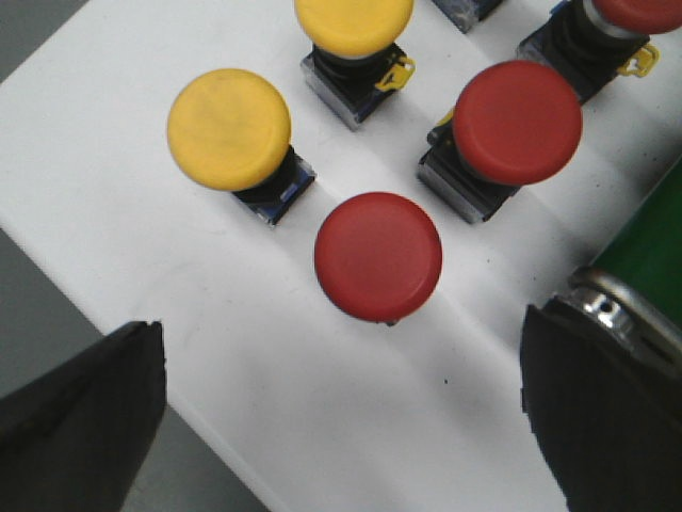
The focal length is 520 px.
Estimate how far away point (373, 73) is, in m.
0.197
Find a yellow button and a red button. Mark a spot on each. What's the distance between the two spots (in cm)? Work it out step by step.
Yellow button: pixel (228, 120), depth ≈ 15.9 cm
Red button: pixel (377, 244), depth ≈ 15.4 cm
Gap in the image plane ≈ 5.9 cm
Depth gap = 15.9 − 15.4 = 0.5 cm
Distance = √(gap in the image plane² + depth gap²) = √(5.9² + 0.5²) = 5.9 cm
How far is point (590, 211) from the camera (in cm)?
22.7
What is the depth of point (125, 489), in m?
0.088
